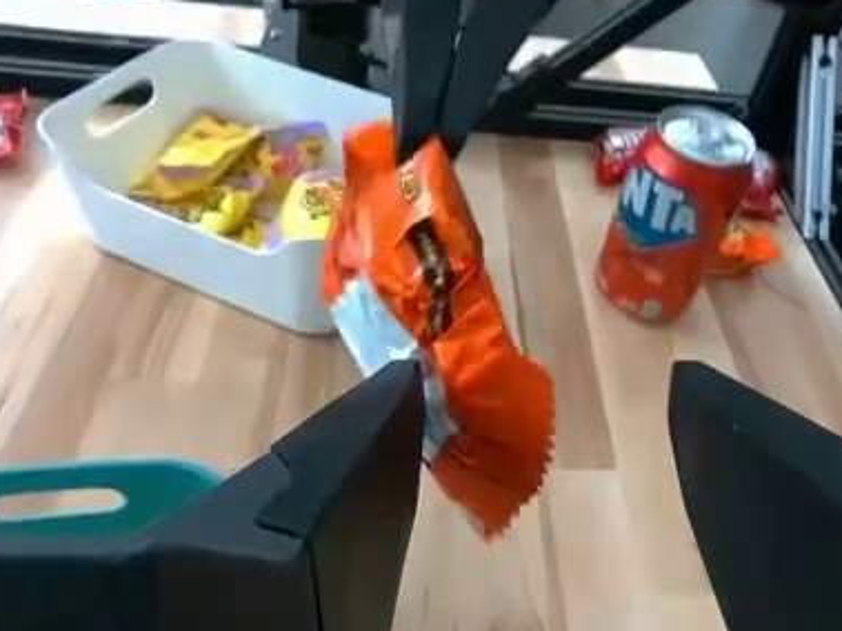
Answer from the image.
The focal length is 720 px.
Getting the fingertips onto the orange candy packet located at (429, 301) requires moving 1.9 cm left, 1.4 cm up and 0.4 cm forward.
